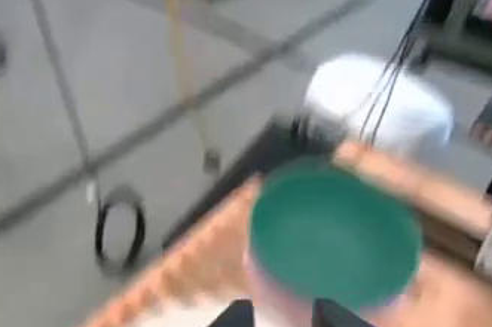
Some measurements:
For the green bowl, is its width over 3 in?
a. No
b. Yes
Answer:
b
